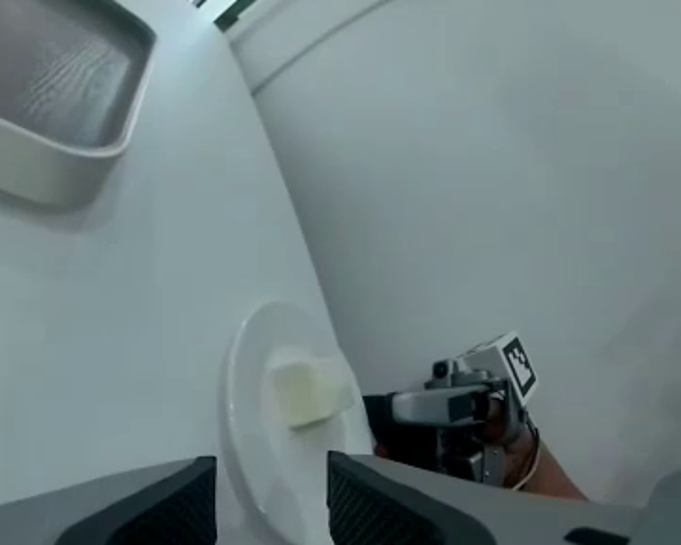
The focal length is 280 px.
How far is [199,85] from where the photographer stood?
0.972 feet

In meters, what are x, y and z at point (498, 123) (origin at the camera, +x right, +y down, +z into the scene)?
(0.267, -0.245, 0.449)

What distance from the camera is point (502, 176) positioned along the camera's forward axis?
0.432 metres

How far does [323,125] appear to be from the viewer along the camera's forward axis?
1.870 ft

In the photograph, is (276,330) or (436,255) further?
(436,255)

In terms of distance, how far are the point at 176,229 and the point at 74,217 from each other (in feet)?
0.205

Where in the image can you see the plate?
(285,455)

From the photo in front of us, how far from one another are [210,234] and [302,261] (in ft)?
0.432

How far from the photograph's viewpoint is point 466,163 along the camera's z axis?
1.495ft

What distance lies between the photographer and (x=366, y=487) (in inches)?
2.58

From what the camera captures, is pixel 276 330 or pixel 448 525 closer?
pixel 448 525

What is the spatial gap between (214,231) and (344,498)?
175 mm

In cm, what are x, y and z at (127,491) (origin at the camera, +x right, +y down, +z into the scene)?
(-5.1, 5.6, 4.5)

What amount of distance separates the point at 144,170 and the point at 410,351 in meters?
0.398

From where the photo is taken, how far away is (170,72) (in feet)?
0.821

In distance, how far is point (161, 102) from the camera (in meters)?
0.204

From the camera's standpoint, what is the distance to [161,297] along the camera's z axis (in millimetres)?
121

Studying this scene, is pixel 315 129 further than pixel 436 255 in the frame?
Yes
